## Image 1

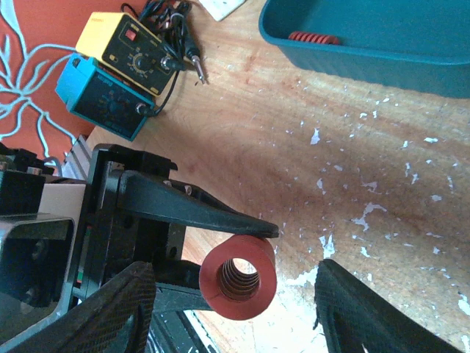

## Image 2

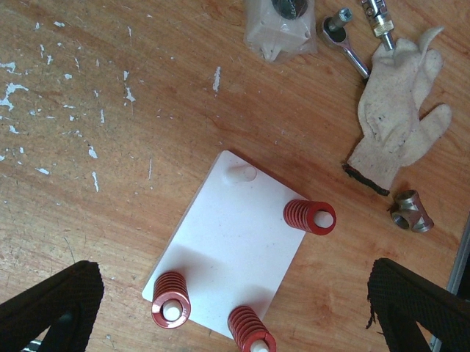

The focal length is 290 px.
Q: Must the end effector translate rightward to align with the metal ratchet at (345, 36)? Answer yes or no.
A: Yes
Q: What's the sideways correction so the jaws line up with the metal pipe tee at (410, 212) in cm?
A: Right by 20.2 centimeters
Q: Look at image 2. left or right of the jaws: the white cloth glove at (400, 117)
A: Right
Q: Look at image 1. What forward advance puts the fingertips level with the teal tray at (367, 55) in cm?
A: 16.9 centimeters
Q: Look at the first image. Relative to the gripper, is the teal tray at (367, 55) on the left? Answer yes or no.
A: No
